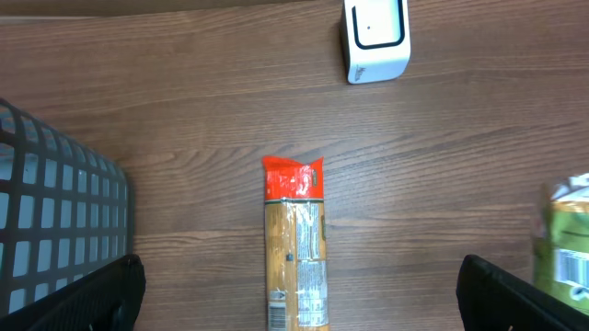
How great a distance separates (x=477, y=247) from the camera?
435 mm

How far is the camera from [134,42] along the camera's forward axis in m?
0.509

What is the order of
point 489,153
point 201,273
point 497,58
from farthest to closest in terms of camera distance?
point 497,58, point 489,153, point 201,273

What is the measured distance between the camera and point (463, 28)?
0.508 m

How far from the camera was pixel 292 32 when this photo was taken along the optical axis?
0.509 meters

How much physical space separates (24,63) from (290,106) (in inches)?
18.11

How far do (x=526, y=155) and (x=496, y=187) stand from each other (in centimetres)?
7.3

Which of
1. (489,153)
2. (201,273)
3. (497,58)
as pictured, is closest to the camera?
(201,273)

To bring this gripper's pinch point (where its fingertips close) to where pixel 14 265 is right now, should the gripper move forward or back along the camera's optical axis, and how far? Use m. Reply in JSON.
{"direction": "forward", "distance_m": 0.127}

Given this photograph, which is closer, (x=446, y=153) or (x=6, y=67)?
(x=446, y=153)

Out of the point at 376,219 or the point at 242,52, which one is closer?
the point at 376,219

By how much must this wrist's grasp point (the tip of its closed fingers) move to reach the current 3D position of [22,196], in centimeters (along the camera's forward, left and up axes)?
(13.9, 21.6, 1.0)

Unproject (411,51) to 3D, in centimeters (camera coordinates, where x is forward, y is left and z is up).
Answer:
(50.0, -19.3, 19.3)

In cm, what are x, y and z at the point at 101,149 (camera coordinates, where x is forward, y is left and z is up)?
(47.2, 31.1, 2.8)

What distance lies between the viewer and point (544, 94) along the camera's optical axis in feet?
1.582

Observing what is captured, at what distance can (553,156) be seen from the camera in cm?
46.1

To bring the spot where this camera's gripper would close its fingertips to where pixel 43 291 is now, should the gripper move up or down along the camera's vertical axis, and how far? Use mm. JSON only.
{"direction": "down", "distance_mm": 71}

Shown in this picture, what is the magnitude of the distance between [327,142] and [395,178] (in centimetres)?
11.8

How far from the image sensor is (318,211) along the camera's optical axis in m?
0.420

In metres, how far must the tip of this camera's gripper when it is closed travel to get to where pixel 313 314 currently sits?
0.332

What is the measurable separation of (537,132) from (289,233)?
1.390ft

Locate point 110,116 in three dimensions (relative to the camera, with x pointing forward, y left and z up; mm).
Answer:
(483, 303, 82)

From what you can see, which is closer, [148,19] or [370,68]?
[370,68]

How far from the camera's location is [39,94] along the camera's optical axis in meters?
0.492

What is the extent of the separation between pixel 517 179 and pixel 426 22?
298 millimetres

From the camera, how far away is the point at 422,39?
1.654ft

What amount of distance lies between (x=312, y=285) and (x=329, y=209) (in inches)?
4.41
